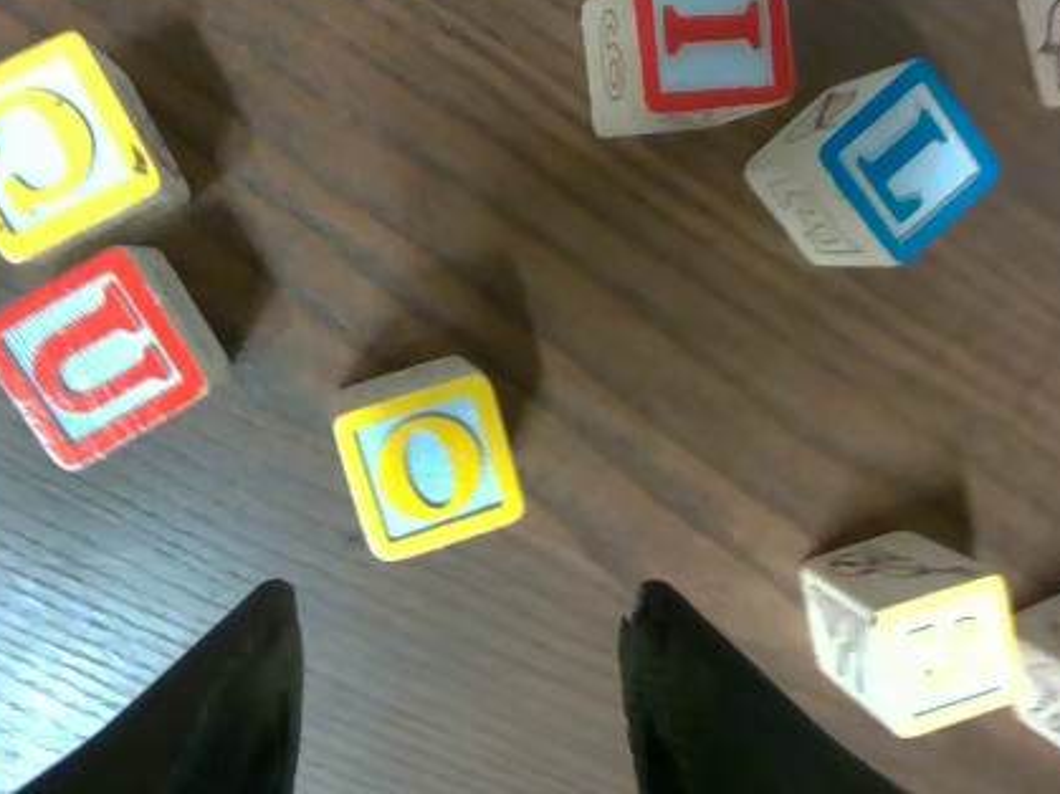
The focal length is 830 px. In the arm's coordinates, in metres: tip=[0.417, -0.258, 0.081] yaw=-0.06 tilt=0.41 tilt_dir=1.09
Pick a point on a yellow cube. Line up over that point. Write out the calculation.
Yellow cube: at (426, 451)
Going straight down, the gripper lands at: (396, 499)
Error right in the picture ≈ 0.005 m
Error up in the picture ≈ 0.009 m
Picture right, in the arm's axes = (cos(yaw), sin(yaw)) = (cos(-0.06), sin(-0.06)) = (0.998, -0.060)
Picture up, in the arm's axes = (-sin(yaw), cos(yaw)) = (0.060, 0.998)
Move = error right × picture right + error up × picture up = 0.005 × (0.998, -0.060) + 0.009 × (0.060, 0.998) = (0.006, 0.009) m
Goal = tip + move = (0.417, -0.258) + (0.006, 0.009) = (0.423, -0.249) m
Length of the move = √(0.006² + 0.009²) = 0.011 m
Lined up before moving (within 0.02 m)? 0.011 < 0.02, so yes
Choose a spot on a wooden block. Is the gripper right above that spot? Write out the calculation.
Wooden block: at (41, 132)
Going straight down, the gripper lands at: (396, 499)
Error right in the picture ≈ -0.060 m
Error up in the picture ≈ 0.065 m
Picture right, in the arm's axes = (cos(yaw), sin(yaw)) = (cos(-0.06), sin(-0.06)) = (0.998, -0.060)
Picture up, in the arm's axes = (-sin(yaw), cos(yaw)) = (0.060, 0.998)
Move = error right × picture right + error up × picture up = -0.060 × (0.998, -0.060) + 0.065 × (0.060, 0.998) = (-0.056, 0.068) m
Goal = tip + move = (0.417, -0.258) + (-0.056, 0.068) = (0.361, -0.190) m
Length of the move = √((-0.056)² + 0.068²) = 0.088 m
Lined up (within 0.02 m)? 0.088 ≥ 0.02, so no
